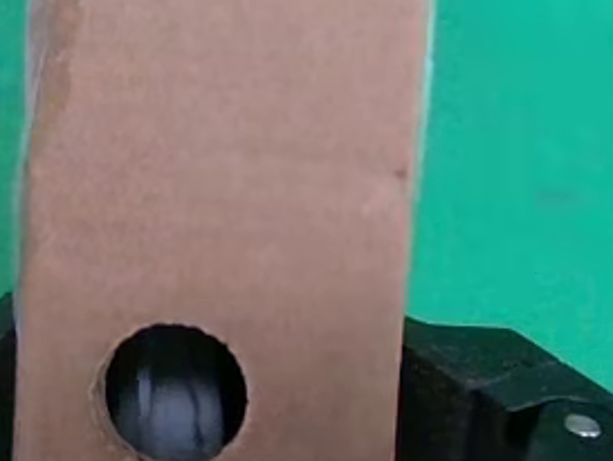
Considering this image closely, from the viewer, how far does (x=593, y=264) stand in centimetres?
47.9

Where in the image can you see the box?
(225, 149)

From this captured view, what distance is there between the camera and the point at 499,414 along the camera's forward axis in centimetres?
12.2

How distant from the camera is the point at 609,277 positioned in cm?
48.0

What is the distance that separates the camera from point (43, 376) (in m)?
0.119
